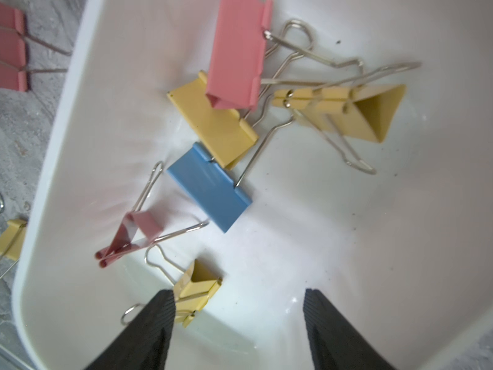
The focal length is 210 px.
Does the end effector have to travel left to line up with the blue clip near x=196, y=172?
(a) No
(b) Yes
b
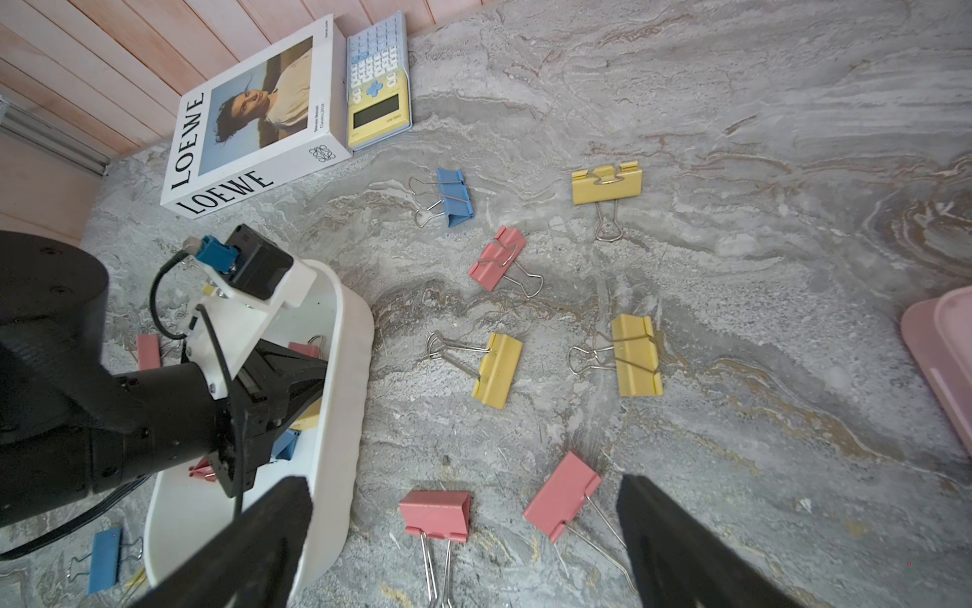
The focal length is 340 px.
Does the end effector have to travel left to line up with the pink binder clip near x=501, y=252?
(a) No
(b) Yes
a
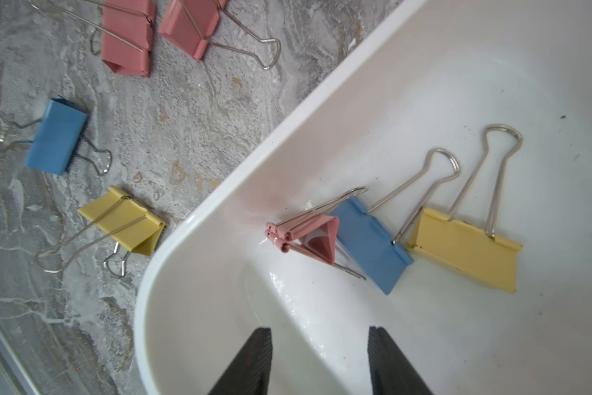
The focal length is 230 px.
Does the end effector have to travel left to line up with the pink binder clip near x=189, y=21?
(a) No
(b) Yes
b
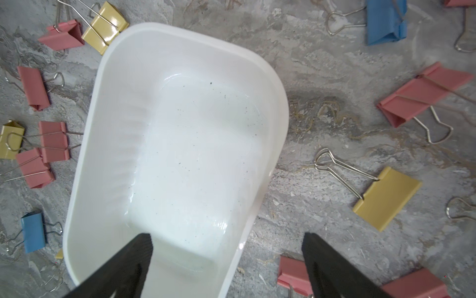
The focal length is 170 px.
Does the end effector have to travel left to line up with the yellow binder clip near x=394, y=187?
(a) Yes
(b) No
b
